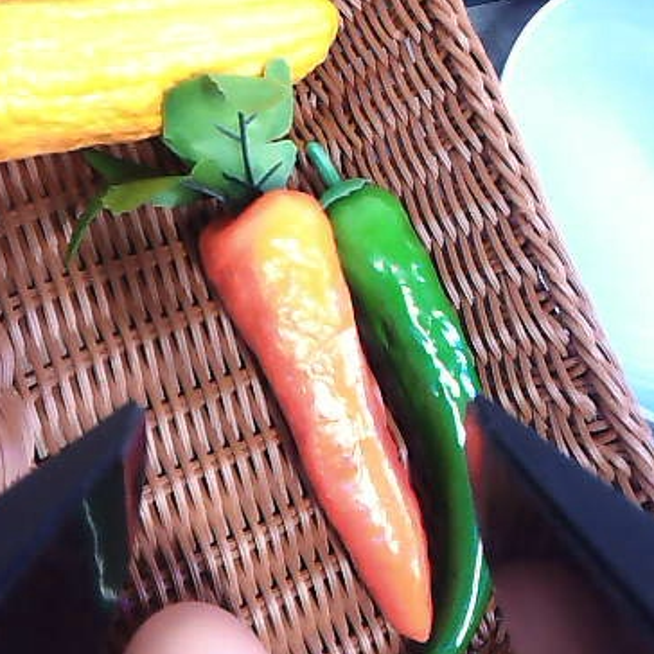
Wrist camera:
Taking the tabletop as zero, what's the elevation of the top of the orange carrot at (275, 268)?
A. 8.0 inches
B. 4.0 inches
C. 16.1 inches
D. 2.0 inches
D
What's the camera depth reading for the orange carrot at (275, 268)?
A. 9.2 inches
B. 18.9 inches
A
